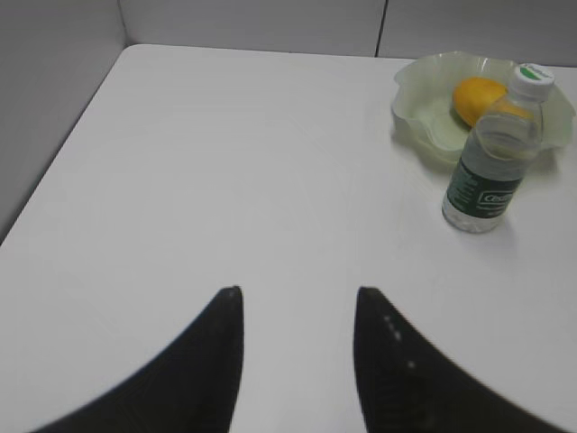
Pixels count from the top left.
In three-dimensional space, how far apart are the spot at pixel <524, 355> and the spot at pixel <490, 207>? A rough figure will do. Spell it out. -> one hundred thirty-four millimetres
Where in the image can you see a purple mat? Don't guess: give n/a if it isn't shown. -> n/a
Point to a pale green ruffled plate. Don't guess: give n/a if it isn't shown. -> <424, 103>
